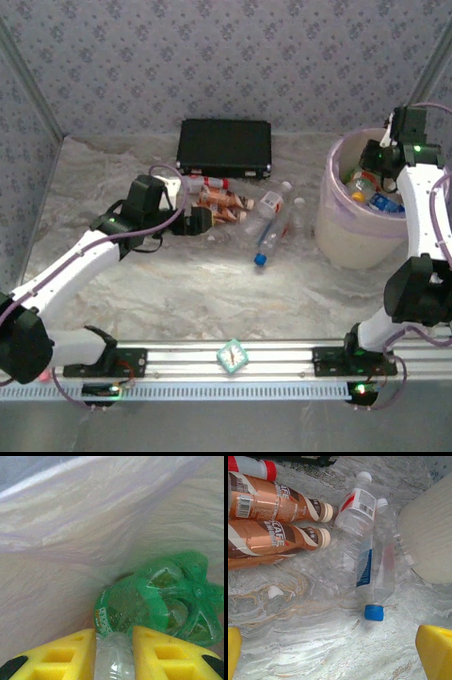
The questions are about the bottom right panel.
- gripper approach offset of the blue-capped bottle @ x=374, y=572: 20.1 centimetres
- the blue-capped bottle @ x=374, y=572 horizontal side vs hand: Right
